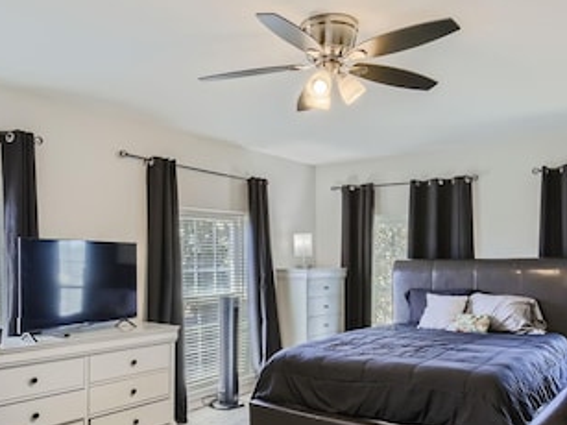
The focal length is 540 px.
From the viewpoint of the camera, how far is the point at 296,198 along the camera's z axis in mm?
6157

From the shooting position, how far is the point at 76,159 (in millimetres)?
3902

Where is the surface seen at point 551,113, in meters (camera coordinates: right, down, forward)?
(2.08, -0.75, 4.31)

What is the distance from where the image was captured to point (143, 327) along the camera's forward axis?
12.7 ft

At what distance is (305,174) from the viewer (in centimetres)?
632

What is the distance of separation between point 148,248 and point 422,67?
2431 mm

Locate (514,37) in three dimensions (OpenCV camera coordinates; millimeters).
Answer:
(1167, -873, 2836)

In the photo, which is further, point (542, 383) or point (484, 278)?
point (484, 278)

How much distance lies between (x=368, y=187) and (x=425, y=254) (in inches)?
38.2

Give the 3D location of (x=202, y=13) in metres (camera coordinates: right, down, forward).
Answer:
(-0.38, -0.90, 2.53)

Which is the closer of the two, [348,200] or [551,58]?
[551,58]

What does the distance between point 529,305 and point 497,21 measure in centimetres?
272

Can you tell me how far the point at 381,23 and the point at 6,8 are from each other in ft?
5.62

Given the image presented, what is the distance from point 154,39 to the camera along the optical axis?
9.23 ft

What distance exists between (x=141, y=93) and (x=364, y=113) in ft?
5.53

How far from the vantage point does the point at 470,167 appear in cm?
540

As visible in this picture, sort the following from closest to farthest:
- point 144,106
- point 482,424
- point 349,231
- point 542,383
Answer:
point 482,424
point 542,383
point 144,106
point 349,231

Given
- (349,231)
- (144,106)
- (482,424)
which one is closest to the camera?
(482,424)

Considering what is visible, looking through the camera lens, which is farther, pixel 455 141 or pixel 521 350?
pixel 455 141

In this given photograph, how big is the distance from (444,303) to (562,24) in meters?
2.73

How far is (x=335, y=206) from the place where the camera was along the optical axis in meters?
6.33

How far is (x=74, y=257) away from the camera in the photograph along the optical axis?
355 centimetres

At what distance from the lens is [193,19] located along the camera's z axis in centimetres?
259
